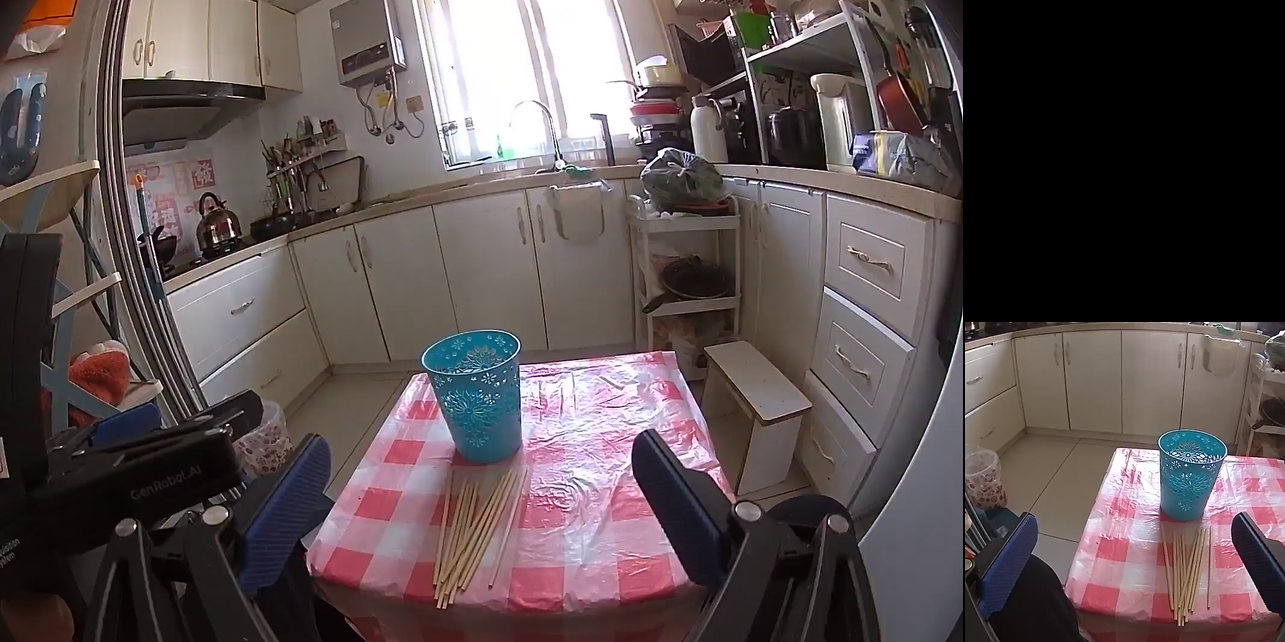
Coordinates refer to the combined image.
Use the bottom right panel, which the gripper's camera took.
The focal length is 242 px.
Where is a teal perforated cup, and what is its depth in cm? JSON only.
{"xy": [1189, 480], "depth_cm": 42.4}
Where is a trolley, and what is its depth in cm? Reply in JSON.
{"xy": [1279, 430], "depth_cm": 111.2}
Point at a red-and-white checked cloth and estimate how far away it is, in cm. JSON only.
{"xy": [1131, 552], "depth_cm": 41.6}
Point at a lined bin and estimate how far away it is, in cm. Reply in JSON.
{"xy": [982, 478], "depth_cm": 90.9}
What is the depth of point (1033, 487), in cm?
122.4
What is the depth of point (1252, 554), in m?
0.086
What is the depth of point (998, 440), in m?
1.387
